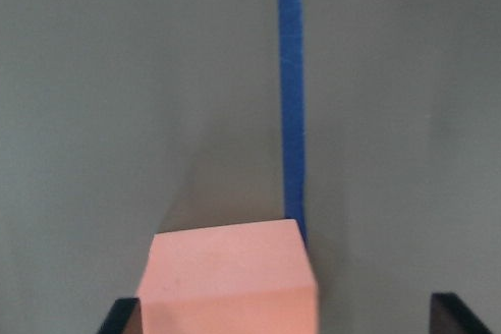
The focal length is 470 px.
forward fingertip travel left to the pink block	0.006 m
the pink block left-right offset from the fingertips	left: 0.019 m
